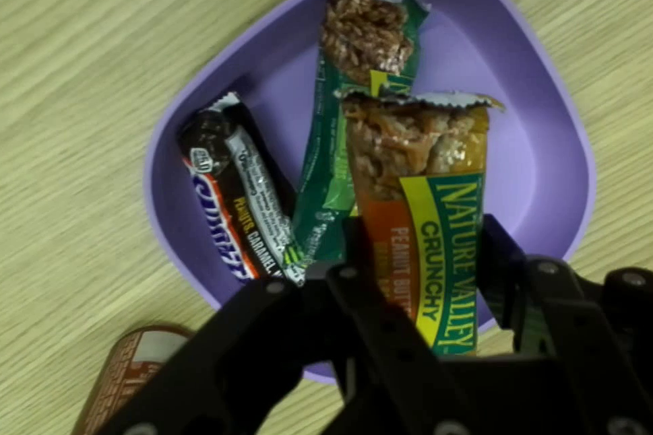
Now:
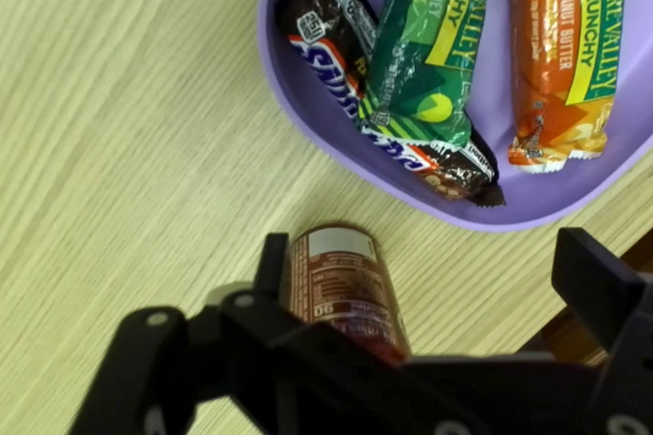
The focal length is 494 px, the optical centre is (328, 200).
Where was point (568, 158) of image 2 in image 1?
hidden
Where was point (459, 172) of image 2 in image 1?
hidden
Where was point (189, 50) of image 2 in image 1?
[81, 129]
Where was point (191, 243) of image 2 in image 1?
[20, 305]
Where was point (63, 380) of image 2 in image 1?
out of view
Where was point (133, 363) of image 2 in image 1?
on the gripper
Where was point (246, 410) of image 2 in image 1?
on the gripper
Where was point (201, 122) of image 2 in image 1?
[70, 197]
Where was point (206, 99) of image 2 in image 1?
[83, 178]
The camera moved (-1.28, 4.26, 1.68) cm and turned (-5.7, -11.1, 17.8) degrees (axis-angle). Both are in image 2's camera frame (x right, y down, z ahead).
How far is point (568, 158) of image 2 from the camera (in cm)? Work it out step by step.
Match in image 1: hidden, so can't triangulate
Depth ≈ 22.9 cm
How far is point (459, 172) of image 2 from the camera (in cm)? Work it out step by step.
Match in image 1: hidden, so can't triangulate
Depth ≈ 22.5 cm
